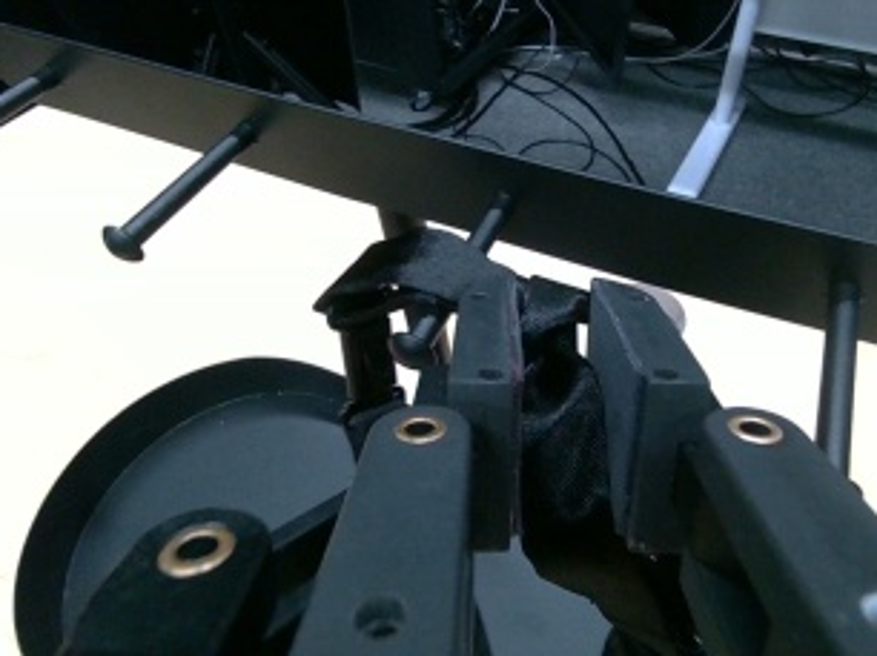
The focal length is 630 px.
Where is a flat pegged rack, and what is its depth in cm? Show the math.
Pixel: (695, 239)
Edges: (519, 243), (538, 168)
Size in the image = √((538 - 519)² + (243 - 168)²) = 77 px
Real size ≈ 1.5 cm
Depth = focal length × real size / size in the image = 630 × 1.5 / 77 = 12.3 cm
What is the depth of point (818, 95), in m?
1.630
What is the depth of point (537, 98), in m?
1.697
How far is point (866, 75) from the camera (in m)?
1.686
